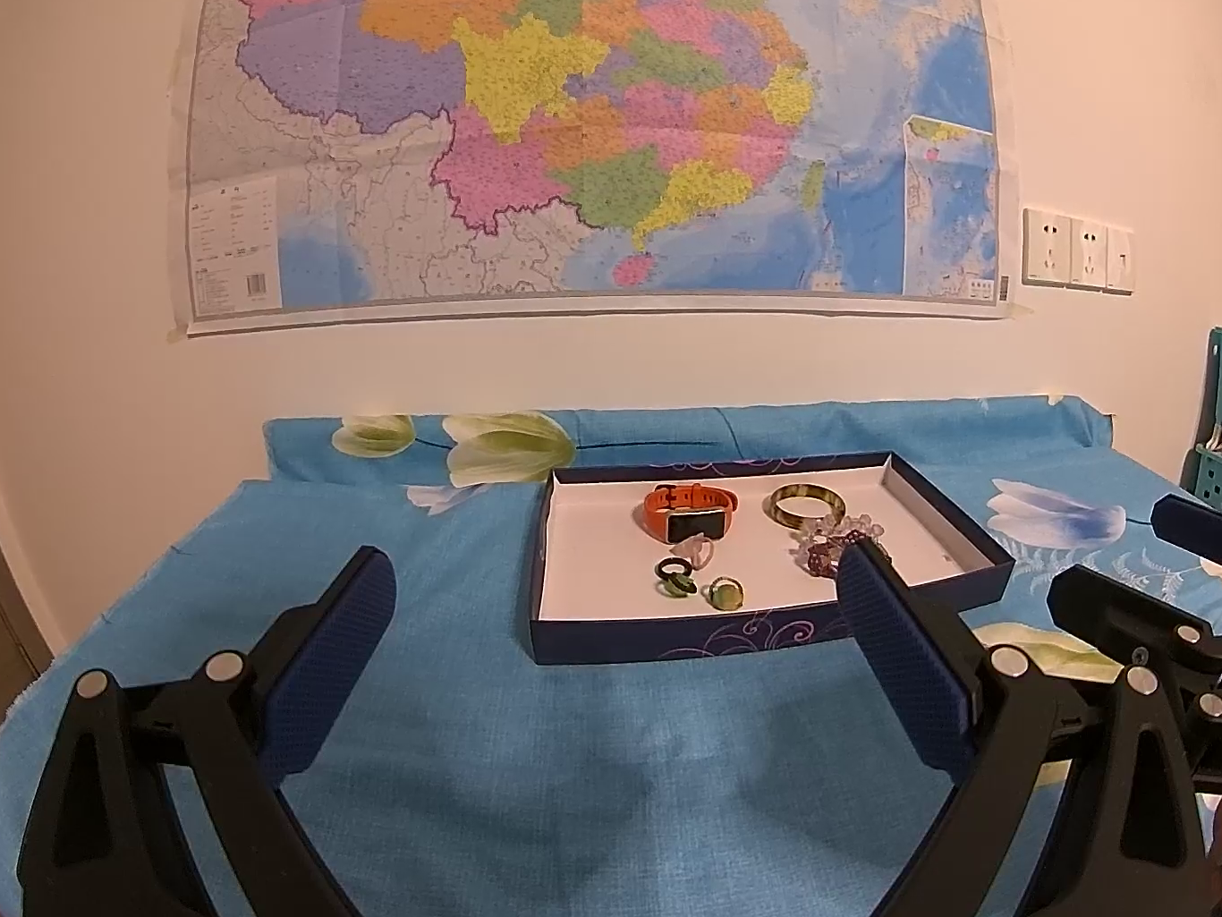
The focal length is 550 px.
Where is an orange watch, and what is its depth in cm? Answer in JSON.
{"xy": [676, 512], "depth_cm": 37.0}
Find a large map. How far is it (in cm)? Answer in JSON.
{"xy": [497, 60], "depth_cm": 43.1}
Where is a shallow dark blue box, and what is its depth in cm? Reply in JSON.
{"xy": [611, 637], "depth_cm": 25.9}
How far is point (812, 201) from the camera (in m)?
0.476
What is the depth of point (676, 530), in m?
0.372
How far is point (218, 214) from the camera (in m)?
0.457
